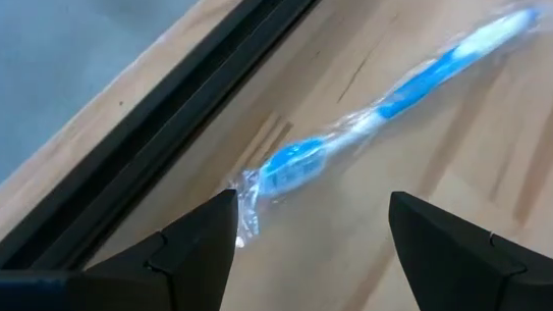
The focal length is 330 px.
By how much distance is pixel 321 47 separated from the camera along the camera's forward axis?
0.510 feet

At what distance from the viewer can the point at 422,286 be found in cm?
8.5

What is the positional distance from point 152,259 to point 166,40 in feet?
0.330

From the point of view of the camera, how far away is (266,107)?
0.144 m

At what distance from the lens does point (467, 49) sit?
0.535 feet

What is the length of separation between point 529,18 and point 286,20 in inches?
5.39

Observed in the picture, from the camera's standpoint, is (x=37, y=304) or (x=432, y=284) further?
(x=432, y=284)

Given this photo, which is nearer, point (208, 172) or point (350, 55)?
point (208, 172)

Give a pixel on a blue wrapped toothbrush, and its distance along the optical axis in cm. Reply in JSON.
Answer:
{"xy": [383, 105], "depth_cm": 14.8}

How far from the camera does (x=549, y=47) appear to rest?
171 mm

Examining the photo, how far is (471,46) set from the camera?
164 millimetres

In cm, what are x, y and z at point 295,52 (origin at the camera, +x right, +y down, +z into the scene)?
(0.9, -4.8, 15.3)

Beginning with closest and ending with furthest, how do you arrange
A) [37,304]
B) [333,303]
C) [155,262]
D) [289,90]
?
1. [37,304]
2. [155,262]
3. [333,303]
4. [289,90]

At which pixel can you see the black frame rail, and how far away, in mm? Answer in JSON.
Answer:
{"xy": [211, 80], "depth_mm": 135}

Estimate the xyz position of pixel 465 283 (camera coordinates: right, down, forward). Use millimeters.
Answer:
(39, 27, 67)

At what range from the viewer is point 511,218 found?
0.473 feet

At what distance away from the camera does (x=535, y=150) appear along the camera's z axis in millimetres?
154

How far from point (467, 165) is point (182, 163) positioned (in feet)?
0.415

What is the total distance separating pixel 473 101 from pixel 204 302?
15.1 cm
